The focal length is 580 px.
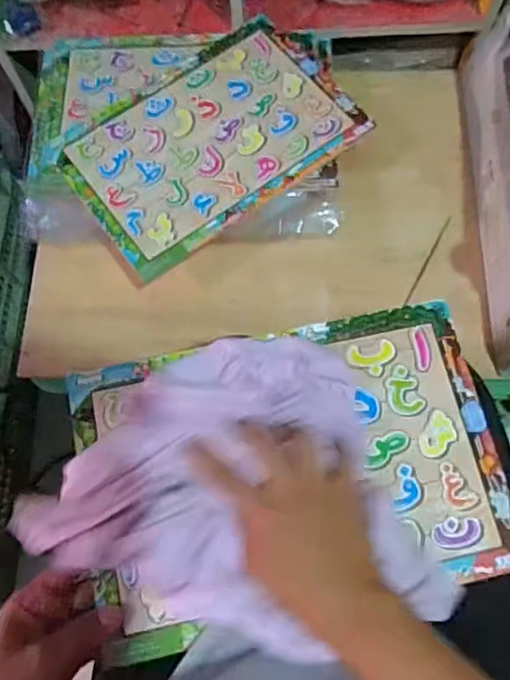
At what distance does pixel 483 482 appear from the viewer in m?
0.427

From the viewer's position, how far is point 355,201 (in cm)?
62.6

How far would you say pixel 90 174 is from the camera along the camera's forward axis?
62.6cm

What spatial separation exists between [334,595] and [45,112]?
23.29 inches

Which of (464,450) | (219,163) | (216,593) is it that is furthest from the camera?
(219,163)

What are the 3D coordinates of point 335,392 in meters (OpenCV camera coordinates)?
(0.059, 0.039, 0.427)

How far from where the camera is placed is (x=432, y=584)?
38.6 centimetres

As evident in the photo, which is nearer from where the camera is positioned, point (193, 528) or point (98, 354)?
point (193, 528)

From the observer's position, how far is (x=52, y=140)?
644 mm

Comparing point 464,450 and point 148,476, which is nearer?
point 148,476

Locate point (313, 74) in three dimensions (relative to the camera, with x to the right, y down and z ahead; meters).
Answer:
(0.067, -0.301, 0.659)

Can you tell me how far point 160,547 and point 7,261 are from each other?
599mm

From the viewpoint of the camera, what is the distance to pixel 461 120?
0.693m

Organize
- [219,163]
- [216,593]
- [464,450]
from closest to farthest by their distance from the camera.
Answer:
[216,593] → [464,450] → [219,163]

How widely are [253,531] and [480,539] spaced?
0.545ft

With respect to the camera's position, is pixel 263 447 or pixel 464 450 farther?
pixel 464 450

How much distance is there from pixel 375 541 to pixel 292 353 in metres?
0.144

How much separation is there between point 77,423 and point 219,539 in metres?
0.140

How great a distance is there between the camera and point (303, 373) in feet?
1.407

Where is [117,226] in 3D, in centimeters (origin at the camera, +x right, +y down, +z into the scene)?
(-14.3, -11.9, 60.5)

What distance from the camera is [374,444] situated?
1.430ft

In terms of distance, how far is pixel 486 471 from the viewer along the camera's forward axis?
0.430 metres

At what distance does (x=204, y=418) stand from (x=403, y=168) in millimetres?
400
